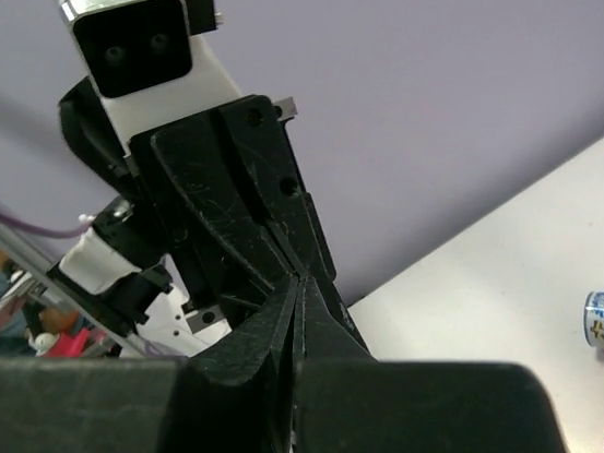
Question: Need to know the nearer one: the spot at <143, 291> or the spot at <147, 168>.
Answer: spot at <147, 168>

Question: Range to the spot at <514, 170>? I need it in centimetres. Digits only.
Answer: 80.2

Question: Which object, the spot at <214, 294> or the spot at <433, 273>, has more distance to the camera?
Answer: spot at <433, 273>

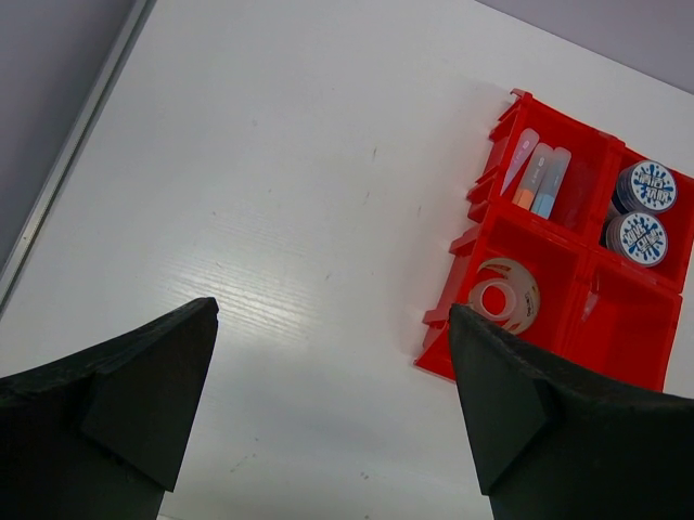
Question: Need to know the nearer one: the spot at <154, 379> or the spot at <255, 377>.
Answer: spot at <154, 379>

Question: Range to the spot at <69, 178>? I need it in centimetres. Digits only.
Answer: 44.1

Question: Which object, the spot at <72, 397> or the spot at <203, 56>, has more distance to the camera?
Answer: spot at <203, 56>

